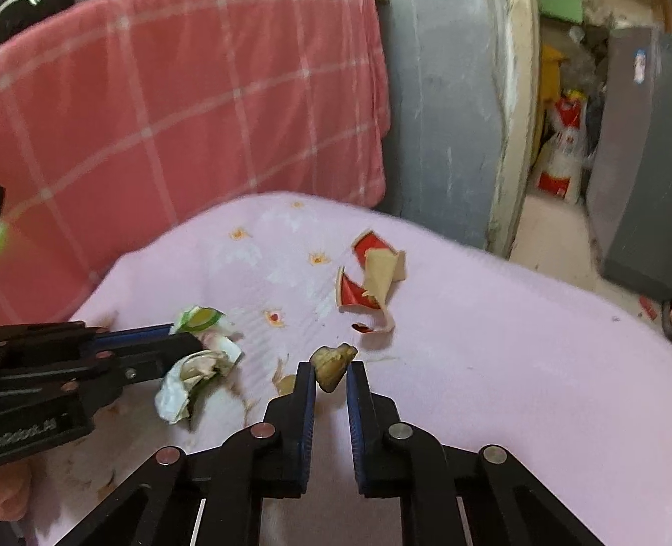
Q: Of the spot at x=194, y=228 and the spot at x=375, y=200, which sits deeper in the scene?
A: the spot at x=375, y=200
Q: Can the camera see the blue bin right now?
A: nope
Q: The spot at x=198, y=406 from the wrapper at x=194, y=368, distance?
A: about 21 mm
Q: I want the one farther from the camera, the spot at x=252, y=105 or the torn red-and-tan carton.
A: the spot at x=252, y=105
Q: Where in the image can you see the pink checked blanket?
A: x=189, y=108
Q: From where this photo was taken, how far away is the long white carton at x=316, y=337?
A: No long white carton in view, so I can't say.
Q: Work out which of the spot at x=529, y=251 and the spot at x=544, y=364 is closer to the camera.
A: the spot at x=544, y=364
